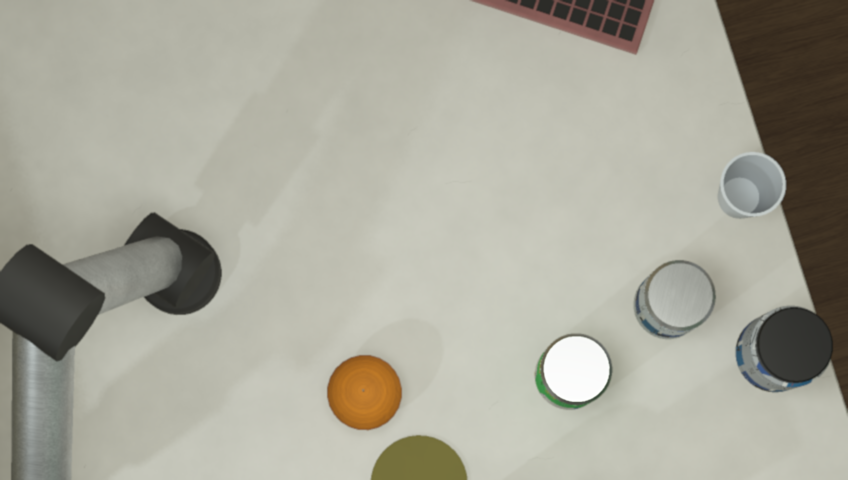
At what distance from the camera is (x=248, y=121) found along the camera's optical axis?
209.1 centimetres

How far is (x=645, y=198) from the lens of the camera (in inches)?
81.85

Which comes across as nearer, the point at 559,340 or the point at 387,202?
the point at 559,340

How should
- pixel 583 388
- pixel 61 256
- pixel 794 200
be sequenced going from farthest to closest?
pixel 794 200, pixel 61 256, pixel 583 388

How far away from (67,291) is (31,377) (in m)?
0.09

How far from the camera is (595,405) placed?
2.05m

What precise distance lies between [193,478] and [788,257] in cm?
68.8

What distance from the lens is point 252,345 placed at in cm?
205.7

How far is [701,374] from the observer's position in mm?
2053

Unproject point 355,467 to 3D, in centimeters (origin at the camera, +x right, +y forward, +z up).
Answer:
(-7.4, 204.0, -24.4)

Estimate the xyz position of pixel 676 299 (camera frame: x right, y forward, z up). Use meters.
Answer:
(0.260, 1.954, -0.061)

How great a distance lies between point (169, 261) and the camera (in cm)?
186.8

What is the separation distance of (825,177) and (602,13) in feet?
3.44

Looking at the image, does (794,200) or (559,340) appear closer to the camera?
(559,340)

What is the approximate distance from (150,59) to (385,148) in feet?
0.91

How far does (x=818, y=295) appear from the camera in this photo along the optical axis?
3.00 m

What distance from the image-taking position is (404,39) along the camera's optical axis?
210.3 cm
